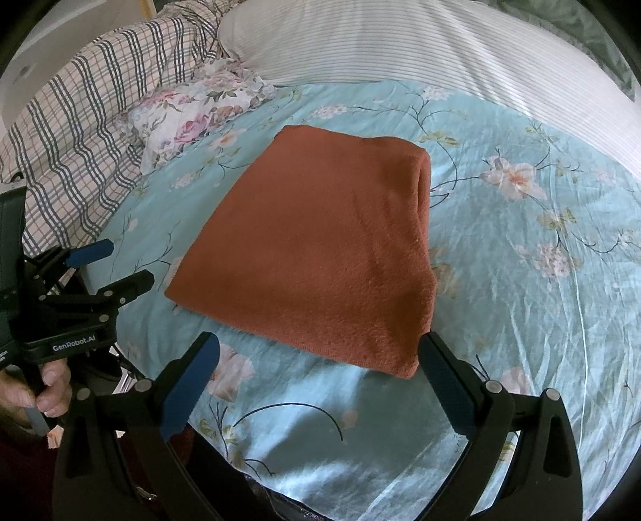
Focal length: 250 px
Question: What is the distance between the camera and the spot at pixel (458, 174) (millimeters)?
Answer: 288 millimeters

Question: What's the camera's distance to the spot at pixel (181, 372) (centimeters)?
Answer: 7 centimeters

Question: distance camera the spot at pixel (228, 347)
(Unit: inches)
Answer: 8 inches

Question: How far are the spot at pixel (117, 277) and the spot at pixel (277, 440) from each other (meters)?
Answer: 0.33 meters

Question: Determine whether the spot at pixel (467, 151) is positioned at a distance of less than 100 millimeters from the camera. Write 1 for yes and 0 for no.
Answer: 0

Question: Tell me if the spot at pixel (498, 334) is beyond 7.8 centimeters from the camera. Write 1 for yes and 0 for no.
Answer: 1

